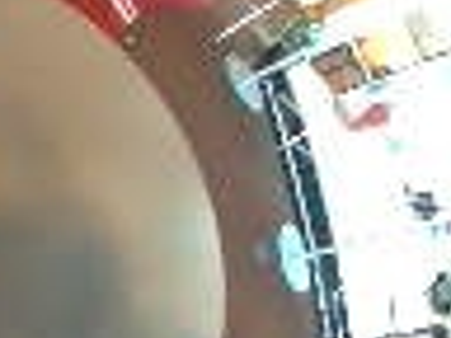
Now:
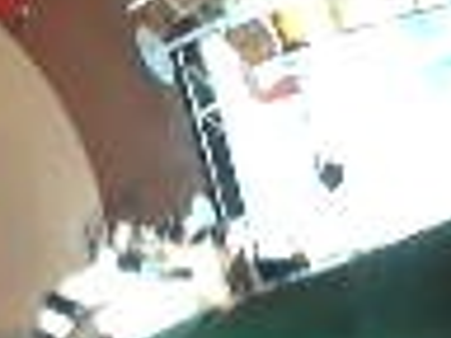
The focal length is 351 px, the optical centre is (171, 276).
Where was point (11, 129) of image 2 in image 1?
[134, 144]
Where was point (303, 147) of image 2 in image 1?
[392, 175]
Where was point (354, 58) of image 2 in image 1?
[439, 85]
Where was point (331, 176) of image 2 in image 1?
[422, 203]
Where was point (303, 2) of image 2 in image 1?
[384, 28]
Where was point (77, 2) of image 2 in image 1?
[174, 32]
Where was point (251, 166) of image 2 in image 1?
[340, 195]
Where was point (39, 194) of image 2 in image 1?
[159, 207]
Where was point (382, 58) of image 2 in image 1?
out of view
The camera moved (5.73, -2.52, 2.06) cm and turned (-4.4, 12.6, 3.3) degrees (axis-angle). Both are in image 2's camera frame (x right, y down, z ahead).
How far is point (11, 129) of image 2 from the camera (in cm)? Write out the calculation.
Match in image 1: (134, 144)
Lens distortion: too large to triangulate
Depth by eye ≈ 52.1 cm
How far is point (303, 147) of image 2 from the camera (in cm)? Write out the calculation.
Match in image 1: (392, 175)
Lens distortion: too large to triangulate
Depth by eye ≈ 343.6 cm
